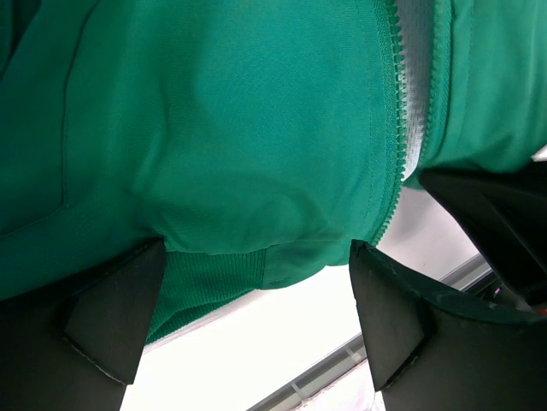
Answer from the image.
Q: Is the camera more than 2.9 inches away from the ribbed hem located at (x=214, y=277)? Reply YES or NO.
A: YES.
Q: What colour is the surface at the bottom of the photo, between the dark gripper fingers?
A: Mostly white
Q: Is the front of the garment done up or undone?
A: The front of the garment is undone.
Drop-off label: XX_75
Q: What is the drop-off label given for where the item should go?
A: The drop-off label is XX_75.
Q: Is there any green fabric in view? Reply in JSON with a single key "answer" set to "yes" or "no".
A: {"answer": "yes"}
